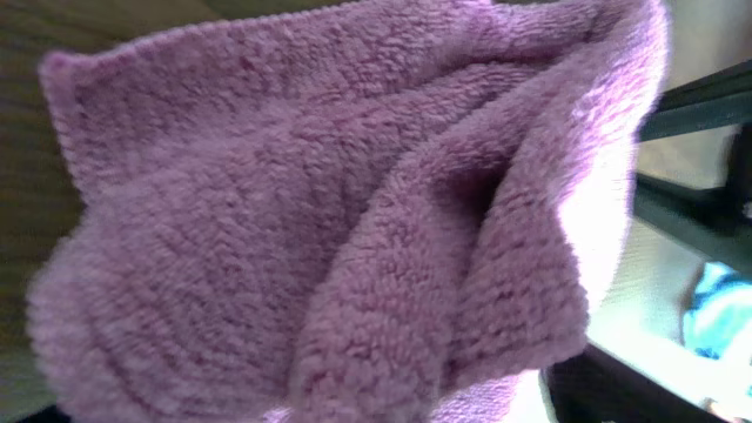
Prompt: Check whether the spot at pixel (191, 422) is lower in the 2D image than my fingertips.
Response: Yes.

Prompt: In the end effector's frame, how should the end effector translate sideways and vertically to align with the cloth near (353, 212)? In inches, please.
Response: Left: 0.2 in / up: 1.3 in.

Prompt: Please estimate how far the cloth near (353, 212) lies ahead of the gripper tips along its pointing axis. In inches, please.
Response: 0.4 in.

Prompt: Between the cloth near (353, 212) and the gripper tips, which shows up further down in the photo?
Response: The gripper tips.

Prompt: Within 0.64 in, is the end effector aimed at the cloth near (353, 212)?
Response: No.

